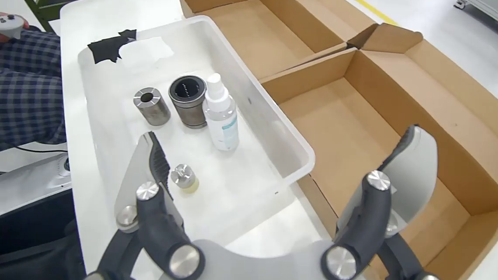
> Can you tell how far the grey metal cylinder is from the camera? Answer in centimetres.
~29.6 centimetres.
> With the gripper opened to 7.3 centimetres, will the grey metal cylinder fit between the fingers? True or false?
True.
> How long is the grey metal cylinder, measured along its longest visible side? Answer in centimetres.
~6.1 centimetres.
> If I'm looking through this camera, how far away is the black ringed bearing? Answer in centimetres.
~27.9 centimetres.
